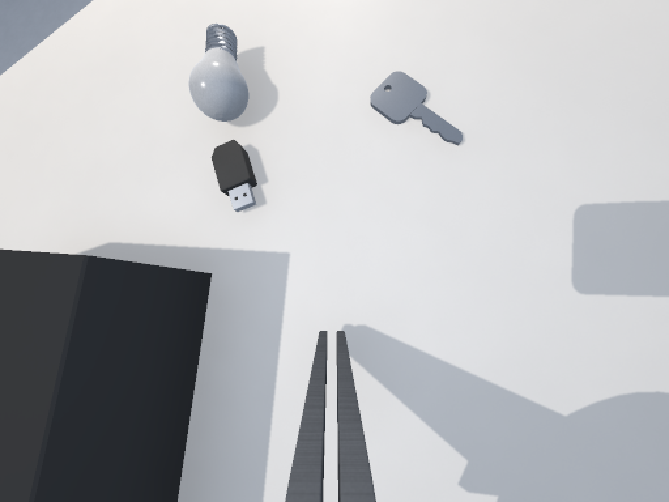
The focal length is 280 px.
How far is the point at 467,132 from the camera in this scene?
14.4 cm

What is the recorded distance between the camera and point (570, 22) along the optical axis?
0.474 feet

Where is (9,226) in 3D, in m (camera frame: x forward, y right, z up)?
(0.184, -0.216, 0.016)

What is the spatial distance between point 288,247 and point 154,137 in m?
0.117

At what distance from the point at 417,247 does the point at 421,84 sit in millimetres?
91

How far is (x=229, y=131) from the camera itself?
0.552ft

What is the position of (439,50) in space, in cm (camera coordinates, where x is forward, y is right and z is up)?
(15.4, 5.8, 11.1)

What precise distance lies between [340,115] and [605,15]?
143 millimetres

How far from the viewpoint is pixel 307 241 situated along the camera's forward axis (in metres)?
0.148

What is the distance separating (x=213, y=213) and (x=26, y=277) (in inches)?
3.24

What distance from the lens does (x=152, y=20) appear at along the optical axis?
0.638 feet

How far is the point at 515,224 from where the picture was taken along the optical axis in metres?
0.132

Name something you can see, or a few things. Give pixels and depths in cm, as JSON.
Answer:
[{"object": "plug", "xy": [234, 174], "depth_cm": 15.1}, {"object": "key", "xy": [410, 105], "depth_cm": 14.8}, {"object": "bulb", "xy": [218, 77], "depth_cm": 14.1}]

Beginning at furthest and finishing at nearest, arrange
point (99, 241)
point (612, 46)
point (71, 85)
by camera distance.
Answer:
point (71, 85) → point (99, 241) → point (612, 46)

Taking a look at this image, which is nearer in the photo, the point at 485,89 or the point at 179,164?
the point at 485,89

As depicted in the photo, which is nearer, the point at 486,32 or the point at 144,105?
the point at 486,32

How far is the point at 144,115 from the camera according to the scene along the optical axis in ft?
0.595

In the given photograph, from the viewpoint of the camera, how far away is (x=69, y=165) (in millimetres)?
185
